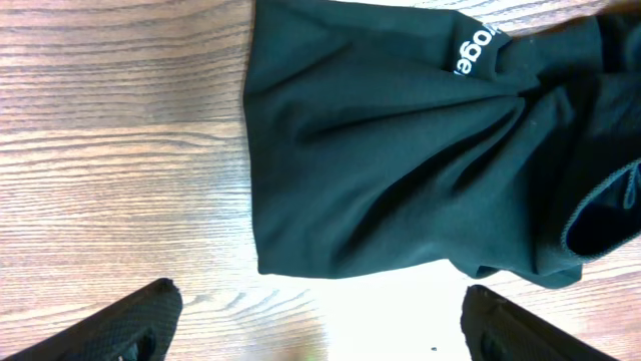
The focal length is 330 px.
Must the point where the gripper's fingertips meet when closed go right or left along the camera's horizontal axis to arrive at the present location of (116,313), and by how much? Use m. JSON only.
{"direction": "left", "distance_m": 0.044}

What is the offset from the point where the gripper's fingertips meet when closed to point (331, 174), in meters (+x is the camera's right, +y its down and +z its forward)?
(0.007, -0.038, 0.130)

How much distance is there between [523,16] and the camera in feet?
0.641

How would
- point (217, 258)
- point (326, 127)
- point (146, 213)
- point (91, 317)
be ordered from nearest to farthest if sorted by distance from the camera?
point (91, 317) → point (326, 127) → point (146, 213) → point (217, 258)

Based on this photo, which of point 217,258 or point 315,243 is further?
point 217,258

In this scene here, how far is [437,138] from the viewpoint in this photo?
21.6 centimetres

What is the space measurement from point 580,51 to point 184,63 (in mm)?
248

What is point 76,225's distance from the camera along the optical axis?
0.819 feet

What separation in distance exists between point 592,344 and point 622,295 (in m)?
0.085

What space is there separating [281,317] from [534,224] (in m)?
0.236

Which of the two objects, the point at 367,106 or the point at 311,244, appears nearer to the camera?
the point at 367,106

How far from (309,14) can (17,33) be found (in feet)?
0.545

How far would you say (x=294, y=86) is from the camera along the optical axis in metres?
0.204

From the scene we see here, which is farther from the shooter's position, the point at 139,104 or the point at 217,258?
the point at 217,258

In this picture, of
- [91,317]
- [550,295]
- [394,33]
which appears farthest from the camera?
[550,295]

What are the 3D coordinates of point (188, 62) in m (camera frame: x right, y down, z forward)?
(-0.081, -0.072, 0.197)

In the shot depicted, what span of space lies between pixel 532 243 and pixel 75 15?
1.091 ft

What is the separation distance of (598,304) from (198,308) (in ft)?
1.348

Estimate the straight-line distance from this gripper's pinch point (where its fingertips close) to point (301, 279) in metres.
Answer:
0.207

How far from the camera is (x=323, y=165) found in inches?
8.77

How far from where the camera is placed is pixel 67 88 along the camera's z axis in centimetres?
19.9

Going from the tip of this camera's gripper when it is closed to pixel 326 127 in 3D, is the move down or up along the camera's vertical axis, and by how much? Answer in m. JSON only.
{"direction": "up", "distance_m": 0.069}

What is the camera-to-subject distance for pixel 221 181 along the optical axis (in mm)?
239

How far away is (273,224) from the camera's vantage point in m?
0.251

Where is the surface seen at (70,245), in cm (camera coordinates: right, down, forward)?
(-20.3, 5.1, 25.9)

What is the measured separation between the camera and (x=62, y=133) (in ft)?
0.700

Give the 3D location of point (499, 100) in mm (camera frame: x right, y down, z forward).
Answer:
(115, -52, 210)
